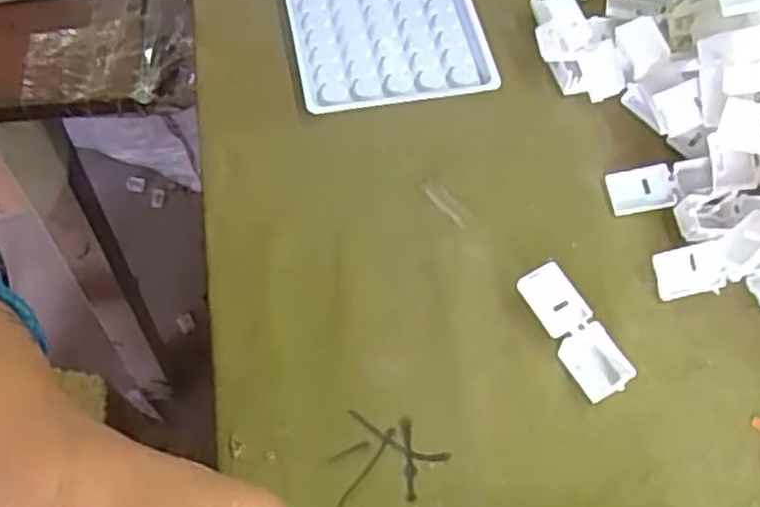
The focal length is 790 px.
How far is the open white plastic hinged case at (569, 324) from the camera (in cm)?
31.3
